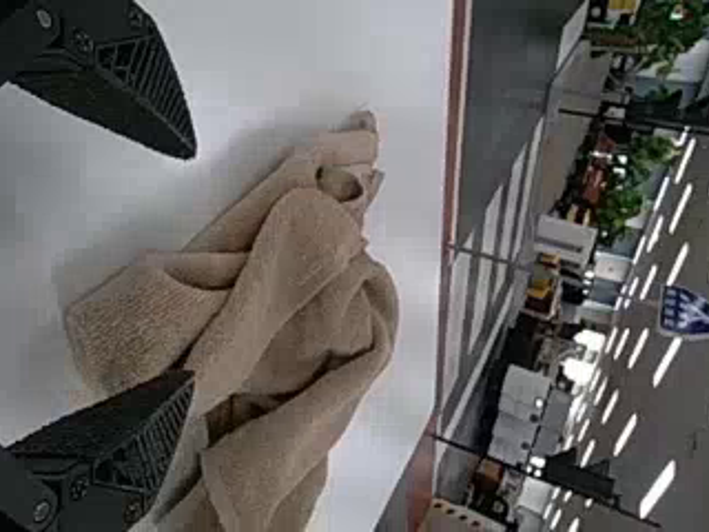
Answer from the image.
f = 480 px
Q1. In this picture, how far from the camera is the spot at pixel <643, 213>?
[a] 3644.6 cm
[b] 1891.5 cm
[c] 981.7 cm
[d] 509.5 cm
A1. [c] 981.7 cm

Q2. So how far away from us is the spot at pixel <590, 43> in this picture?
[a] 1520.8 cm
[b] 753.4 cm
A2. [b] 753.4 cm

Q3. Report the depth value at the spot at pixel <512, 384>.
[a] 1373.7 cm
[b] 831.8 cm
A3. [b] 831.8 cm

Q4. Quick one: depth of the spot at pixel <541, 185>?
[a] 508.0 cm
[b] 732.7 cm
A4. [b] 732.7 cm

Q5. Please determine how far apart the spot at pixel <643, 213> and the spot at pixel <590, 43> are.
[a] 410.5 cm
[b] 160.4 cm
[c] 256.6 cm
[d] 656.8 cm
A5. [a] 410.5 cm

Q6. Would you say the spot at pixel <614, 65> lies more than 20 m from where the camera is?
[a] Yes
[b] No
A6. [b] No

